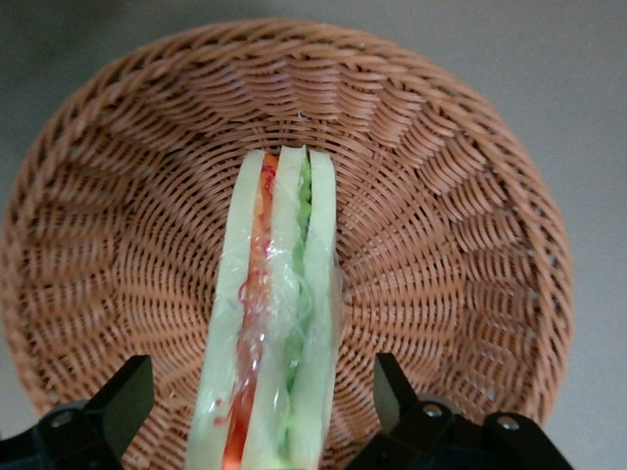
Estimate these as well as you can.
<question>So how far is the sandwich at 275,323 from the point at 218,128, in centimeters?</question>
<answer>12.4</answer>
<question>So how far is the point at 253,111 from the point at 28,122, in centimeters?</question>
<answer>14.3</answer>
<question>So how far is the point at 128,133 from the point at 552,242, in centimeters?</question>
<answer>21.4</answer>
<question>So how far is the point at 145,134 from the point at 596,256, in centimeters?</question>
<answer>26.9</answer>
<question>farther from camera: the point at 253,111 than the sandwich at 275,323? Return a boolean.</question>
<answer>true</answer>
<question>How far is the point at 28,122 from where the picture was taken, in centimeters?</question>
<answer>23.0</answer>
